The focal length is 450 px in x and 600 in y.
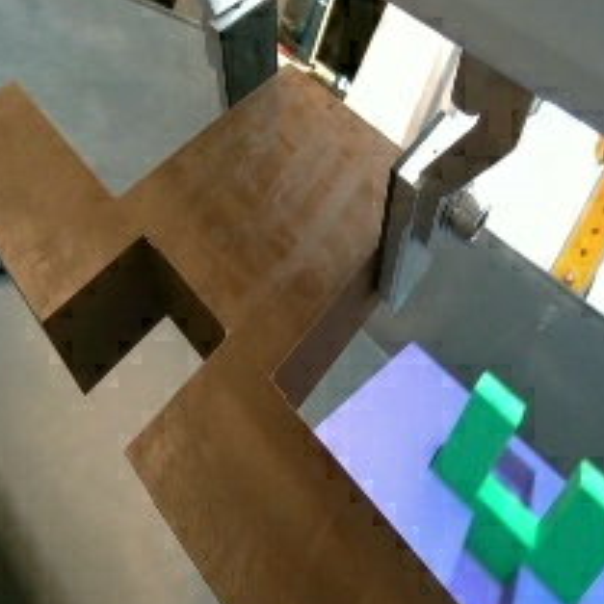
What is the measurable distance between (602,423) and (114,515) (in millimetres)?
441

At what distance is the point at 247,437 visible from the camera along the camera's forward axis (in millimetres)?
89

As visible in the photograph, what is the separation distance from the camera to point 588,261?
1.598 ft

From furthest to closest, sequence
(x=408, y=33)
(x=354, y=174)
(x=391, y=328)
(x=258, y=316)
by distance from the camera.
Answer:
(x=408, y=33) → (x=391, y=328) → (x=354, y=174) → (x=258, y=316)

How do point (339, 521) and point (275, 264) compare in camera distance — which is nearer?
point (339, 521)

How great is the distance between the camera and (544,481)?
0.371 metres

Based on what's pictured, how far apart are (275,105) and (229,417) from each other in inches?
3.11

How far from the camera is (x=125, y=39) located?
1.508 ft

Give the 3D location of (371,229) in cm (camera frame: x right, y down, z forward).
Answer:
(1.8, -1.4, 11.7)

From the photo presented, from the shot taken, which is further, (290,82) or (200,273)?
(290,82)

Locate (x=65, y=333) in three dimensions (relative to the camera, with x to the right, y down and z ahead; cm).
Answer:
(-5.7, 0.6, 10.7)

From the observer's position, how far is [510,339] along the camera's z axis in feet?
1.562

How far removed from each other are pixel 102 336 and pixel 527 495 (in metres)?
0.354

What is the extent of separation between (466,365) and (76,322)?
1.482ft

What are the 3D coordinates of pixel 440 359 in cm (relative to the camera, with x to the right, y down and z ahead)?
(15.4, 4.8, 50.2)

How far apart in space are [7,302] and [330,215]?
0.965ft

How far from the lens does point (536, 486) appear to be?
14.14 inches

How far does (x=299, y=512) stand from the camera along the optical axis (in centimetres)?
8.3

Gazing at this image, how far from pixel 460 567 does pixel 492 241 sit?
28.4cm

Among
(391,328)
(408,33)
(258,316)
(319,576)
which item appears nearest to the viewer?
(319,576)

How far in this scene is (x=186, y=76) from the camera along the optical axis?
52.4 cm

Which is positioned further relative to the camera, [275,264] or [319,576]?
[275,264]

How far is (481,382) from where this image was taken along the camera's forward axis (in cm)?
29.7
